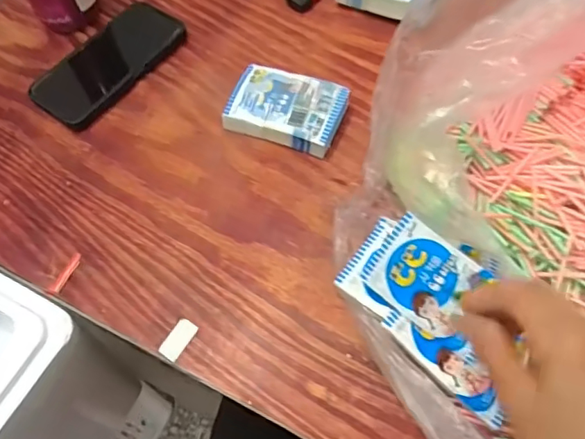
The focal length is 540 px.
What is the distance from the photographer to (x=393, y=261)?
0.412 metres

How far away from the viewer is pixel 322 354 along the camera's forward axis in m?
0.417

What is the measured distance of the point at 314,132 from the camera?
490 millimetres

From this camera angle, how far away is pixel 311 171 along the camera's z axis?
1.640ft

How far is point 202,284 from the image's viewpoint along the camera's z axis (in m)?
0.450

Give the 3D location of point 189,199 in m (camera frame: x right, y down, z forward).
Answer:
(-0.093, -0.018, 0.490)

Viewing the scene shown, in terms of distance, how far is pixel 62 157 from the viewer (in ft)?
1.726

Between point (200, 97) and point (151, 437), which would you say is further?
point (151, 437)

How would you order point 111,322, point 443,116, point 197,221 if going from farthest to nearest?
point 197,221, point 111,322, point 443,116

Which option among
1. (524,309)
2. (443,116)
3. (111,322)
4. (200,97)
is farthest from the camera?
(200,97)

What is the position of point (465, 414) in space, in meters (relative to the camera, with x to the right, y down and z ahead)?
(0.120, 0.135, 0.374)

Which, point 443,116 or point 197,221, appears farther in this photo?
point 197,221

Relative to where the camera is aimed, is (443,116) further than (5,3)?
No

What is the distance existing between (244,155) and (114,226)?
0.136 metres

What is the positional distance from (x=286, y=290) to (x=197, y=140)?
0.592ft

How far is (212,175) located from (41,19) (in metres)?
0.290

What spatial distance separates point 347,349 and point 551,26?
0.300 meters

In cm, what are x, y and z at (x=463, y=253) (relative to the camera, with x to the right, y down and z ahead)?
(13.5, 2.7, 42.7)

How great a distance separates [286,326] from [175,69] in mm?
306

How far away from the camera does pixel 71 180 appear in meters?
0.511

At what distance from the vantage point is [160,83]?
564 mm

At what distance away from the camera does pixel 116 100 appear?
55.7cm

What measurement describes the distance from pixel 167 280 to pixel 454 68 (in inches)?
11.41
